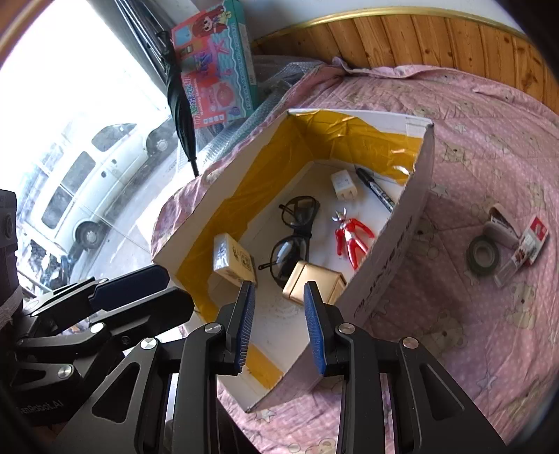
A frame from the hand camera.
Of the surface at (x=217, y=198) and the surface at (x=190, y=92), the one sitting further away is the surface at (x=190, y=92).
The picture puts the surface at (x=124, y=281) at a depth of 112 millimetres.
The picture puts the surface at (x=164, y=125) at a depth of 3324 millimetres.
The surface at (x=309, y=240) is at a depth of 280 millimetres.
In the depth comparison of the surface at (x=242, y=250) and the surface at (x=217, y=134), the closer one is the surface at (x=242, y=250).
The segment joining the surface at (x=217, y=198) and the surface at (x=242, y=250) has a length of 83 millimetres.
